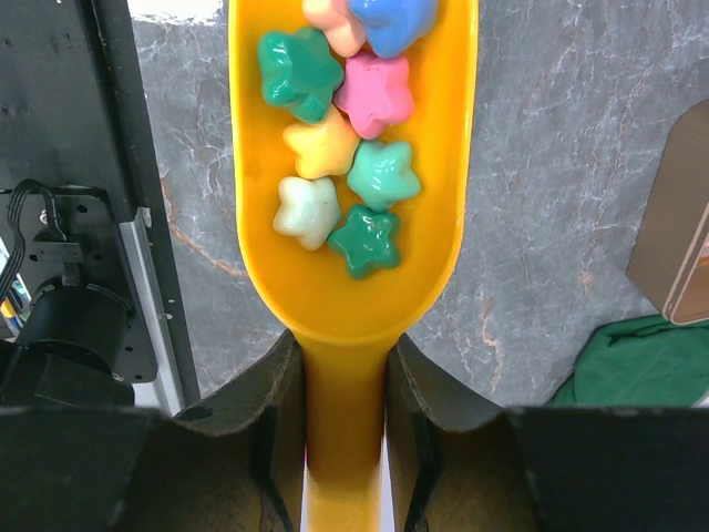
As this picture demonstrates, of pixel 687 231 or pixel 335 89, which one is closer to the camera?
pixel 335 89

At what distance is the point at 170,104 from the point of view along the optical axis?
25.3cm

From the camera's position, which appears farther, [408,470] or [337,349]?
[337,349]

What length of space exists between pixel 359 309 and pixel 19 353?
219 mm

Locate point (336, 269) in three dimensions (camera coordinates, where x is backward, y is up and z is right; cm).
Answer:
(-12.5, -0.1, -0.5)

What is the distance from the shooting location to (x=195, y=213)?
303mm

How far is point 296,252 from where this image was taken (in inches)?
4.74

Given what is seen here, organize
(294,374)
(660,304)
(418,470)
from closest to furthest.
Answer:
(418,470) < (294,374) < (660,304)

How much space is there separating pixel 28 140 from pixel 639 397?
26.48 inches

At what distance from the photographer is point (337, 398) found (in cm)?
11.5

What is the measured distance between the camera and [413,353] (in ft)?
0.37

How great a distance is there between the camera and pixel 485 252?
370 millimetres

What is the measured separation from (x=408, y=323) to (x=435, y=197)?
0.114 ft

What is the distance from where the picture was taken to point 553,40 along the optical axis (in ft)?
0.86

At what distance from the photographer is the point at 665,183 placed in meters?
0.34

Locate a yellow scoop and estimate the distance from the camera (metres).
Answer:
[349, 305], 0.116 metres

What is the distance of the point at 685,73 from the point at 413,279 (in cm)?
30.2

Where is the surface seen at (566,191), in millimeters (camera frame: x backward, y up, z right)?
(-340, 60, 169)
